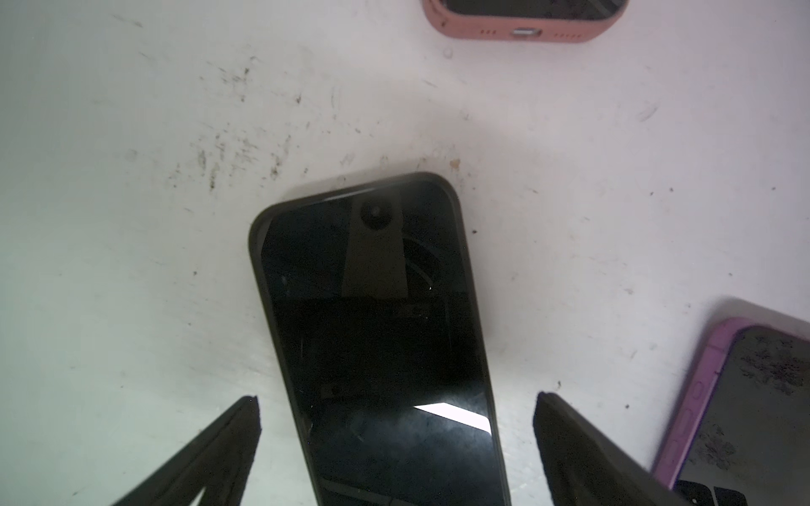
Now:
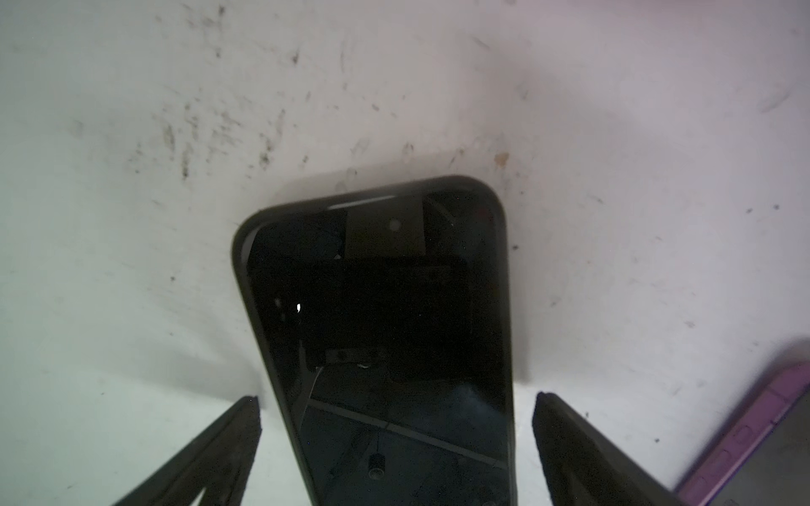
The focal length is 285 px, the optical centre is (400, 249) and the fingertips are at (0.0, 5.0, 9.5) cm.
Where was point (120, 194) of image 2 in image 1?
[159, 204]
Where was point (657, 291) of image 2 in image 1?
[595, 263]
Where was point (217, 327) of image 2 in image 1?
[230, 315]
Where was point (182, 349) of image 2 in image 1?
[198, 338]
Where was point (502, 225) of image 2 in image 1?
[459, 209]
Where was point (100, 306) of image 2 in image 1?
[129, 301]
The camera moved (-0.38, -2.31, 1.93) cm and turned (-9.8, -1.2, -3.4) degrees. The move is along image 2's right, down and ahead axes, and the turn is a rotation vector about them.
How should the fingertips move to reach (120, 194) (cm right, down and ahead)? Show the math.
In image 1: (159, 204)
Lens distortion: small
Corrected for the turn = (159, 204) rotated by (9.8, 1.2, 3.4) degrees = (163, 139)
Parallax in y = 139 - 194 = -55 px
Pixels from centre = 139 - 249 = -110 px
Depth = (focal length * move down - pixels from centre * move ahead) / parallax = (285 * (-2.31) - (-110) * 1.93) / (-55) = (-658.35 - (-212.3)) / (-55) = -446.05 / (-55) = 8.1 cm
Right of the camera = (x - centre x) * depth / focal length = (120 - 400) * 8.1 / 285 = -8.0 cm
Down from the camera = (y - centre y) * depth / focal length = (194 - 249) * 8.1 / 285 = -1.6 cm
Offset = (right, down, depth) - fingertips = (-8.0, -1.6, 8.1) - (0.0, 5.0, 9.5) = (-8.0, -6.6, -1.4) cm
Would closing now pinch that exact spot? no
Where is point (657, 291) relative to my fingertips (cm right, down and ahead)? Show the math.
In image 1: (595, 263)
Lens distortion: small
Corrected for the turn = (595, 263) rotated by (9.8, 1.2, 3.4) degrees = (605, 226)
Parallax in y = 226 - 291 = -65 px
Pixels from centre = 226 - 249 = -23 px
Depth = (focal length * move down - pixels from centre * move ahead) / parallax = (285 * (-2.31) - (-23) * 1.93) / (-65) = (-658.35 - (-44.39)) / (-65) = -613.96 / (-65) = 9.4 cm
Right of the camera = (x - centre x) * depth / focal length = (657 - 400) * 9.4 / 285 = 8.5 cm
Down from the camera = (y - centre y) * depth / focal length = (291 - 249) * 9.4 / 285 = 1.4 cm
Offset = (right, down, depth) - fingertips = (8.5, 1.4, 9.4) - (0.0, 5.0, 9.5) = (8.5, -3.6, -0.1) cm
Would closing now pinch that exact spot? no
